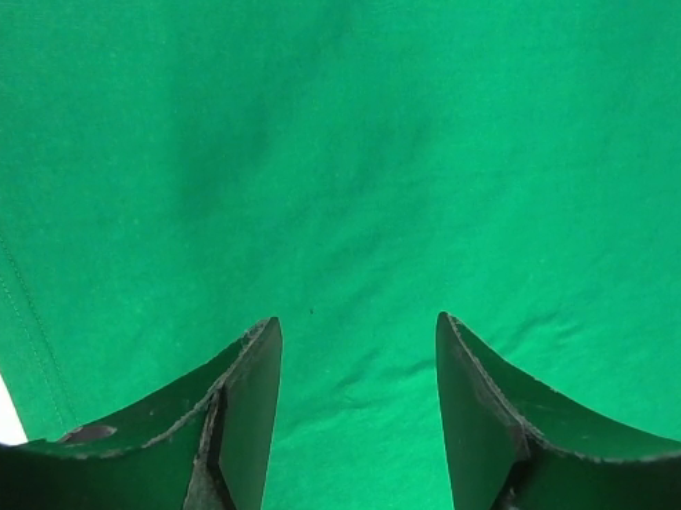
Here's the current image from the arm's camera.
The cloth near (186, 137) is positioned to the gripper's left.
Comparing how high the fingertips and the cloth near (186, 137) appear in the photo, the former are lower.
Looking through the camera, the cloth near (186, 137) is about 8.5 in away.
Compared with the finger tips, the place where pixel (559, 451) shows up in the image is lower.
